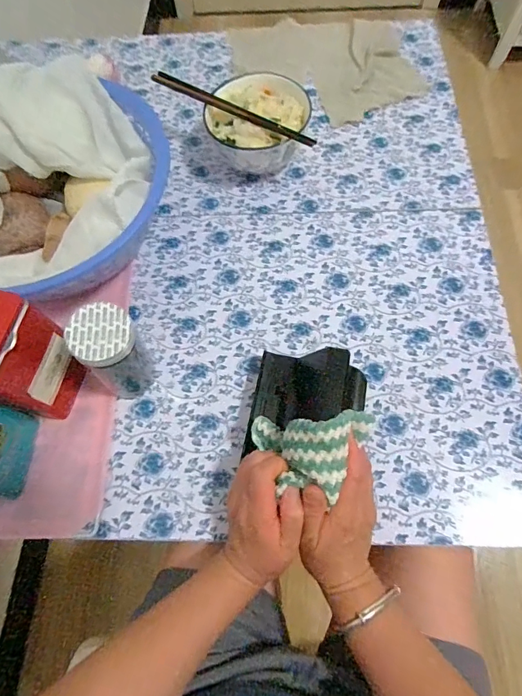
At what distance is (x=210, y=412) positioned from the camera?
0.442 meters

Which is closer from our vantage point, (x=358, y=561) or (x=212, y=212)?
(x=358, y=561)

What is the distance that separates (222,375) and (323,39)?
0.590m

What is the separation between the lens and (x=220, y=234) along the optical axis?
1.744ft

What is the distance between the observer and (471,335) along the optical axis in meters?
0.463

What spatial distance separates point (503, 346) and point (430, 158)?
0.288m

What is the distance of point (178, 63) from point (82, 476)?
664 millimetres

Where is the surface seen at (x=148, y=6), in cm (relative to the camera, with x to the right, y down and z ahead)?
(-45.6, -138.1, 162.8)

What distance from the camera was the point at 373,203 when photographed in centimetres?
54.1

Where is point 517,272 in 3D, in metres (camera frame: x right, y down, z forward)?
(0.694, -0.203, 1.089)

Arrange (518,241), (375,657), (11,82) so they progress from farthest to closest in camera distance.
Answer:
(518,241)
(11,82)
(375,657)

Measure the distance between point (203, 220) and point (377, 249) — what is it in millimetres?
232

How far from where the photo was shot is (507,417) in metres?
0.425

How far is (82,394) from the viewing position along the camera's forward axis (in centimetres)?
44.6

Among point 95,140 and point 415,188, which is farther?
point 415,188

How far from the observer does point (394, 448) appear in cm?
41.8

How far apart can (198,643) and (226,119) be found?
57.6cm

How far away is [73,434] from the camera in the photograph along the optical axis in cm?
43.3

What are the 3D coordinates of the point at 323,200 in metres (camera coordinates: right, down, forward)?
(0.085, -0.199, 0.546)

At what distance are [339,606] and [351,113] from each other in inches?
24.96

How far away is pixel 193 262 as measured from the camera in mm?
517

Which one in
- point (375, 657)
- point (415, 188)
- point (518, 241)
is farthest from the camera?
point (518, 241)

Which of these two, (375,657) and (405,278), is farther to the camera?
(405,278)
